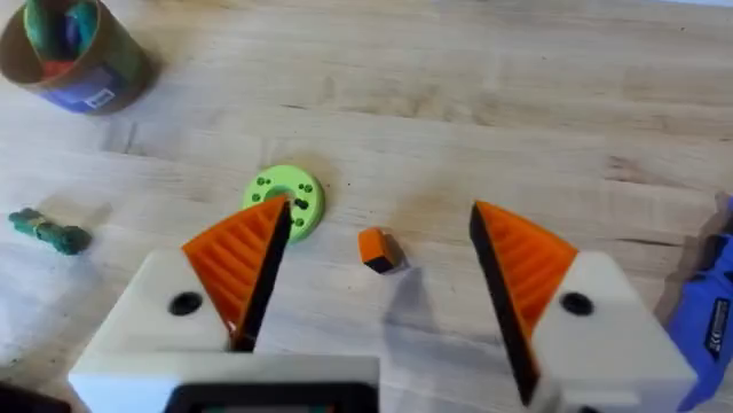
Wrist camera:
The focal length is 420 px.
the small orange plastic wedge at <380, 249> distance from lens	36.0 centimetres.
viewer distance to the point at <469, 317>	40.8 centimetres.
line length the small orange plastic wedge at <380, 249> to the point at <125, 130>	40.4 centimetres.
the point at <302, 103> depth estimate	51.2 centimetres.
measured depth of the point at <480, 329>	40.4 centimetres.
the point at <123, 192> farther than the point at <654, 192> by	11.1 centimetres.
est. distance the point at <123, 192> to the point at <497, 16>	50.5 centimetres.
